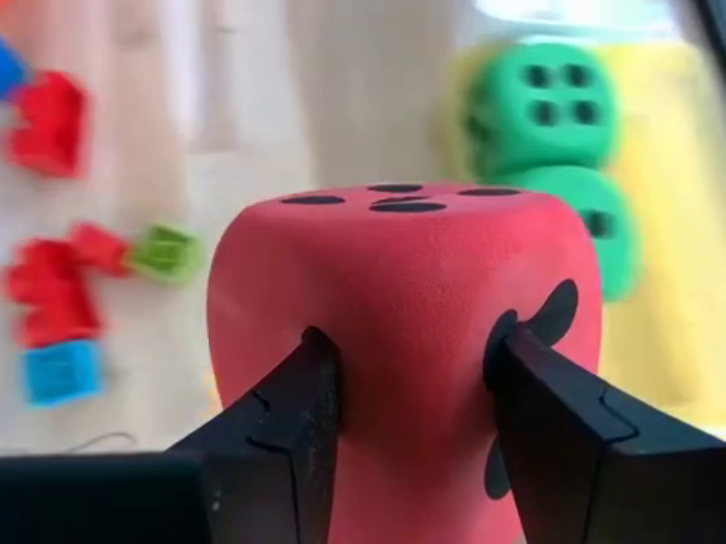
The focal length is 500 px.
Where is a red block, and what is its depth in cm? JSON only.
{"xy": [43, 142], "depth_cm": 30.7}
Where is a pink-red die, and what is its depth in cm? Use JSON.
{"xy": [394, 265], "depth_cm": 8.7}
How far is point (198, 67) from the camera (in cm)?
36.6
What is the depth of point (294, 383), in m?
0.077
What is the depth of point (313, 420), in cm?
7.1
